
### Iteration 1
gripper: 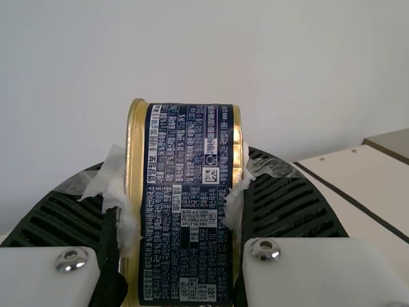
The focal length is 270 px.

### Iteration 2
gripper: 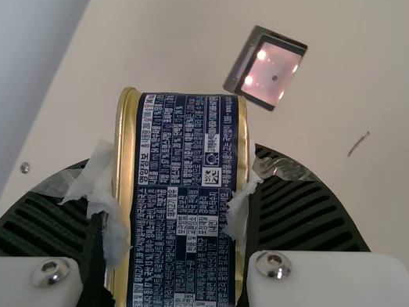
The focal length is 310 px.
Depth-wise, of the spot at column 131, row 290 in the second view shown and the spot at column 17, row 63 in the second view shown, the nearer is the spot at column 131, row 290 in the second view shown.
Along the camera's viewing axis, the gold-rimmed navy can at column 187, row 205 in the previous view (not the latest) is 10 cm out.
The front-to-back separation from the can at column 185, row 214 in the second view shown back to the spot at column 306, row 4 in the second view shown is 16 cm.
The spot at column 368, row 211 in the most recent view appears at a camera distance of 23 cm.
